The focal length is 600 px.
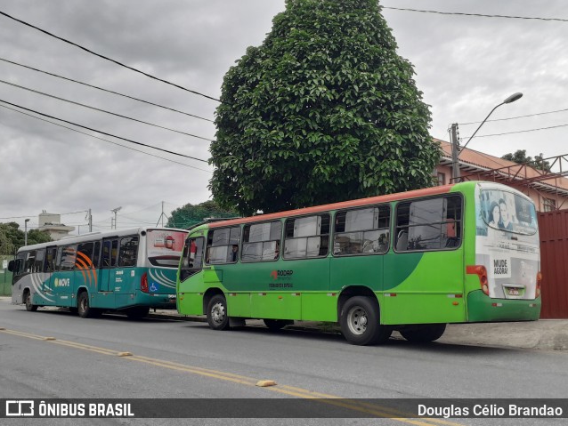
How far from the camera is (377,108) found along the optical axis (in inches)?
617

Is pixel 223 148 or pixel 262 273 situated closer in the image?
pixel 262 273

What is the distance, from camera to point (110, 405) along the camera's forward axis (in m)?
6.18

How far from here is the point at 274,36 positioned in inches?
674

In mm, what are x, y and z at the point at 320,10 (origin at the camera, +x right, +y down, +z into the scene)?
(1017, -5587, 16562)

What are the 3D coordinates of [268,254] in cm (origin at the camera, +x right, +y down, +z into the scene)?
(-37, 99, 1430)

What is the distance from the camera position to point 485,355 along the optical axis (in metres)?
10.4

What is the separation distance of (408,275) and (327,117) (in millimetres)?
5571

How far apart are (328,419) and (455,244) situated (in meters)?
5.59

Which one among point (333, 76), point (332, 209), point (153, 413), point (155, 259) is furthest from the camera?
point (155, 259)

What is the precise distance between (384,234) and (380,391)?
5133 millimetres

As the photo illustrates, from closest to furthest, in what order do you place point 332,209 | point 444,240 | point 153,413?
point 153,413
point 444,240
point 332,209

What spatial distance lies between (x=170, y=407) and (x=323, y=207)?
24.8 feet

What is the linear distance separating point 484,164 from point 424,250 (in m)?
31.2

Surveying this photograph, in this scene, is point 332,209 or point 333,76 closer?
point 332,209

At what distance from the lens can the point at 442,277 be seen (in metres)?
10.4

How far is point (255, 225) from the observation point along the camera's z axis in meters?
14.8

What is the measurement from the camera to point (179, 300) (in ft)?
55.9

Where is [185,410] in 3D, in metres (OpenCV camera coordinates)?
(-0.97, 1.95, 5.92)

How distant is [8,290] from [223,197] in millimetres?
37912

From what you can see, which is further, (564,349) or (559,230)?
(559,230)

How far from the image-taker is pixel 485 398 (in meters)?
6.38

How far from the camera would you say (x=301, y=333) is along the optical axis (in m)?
15.0
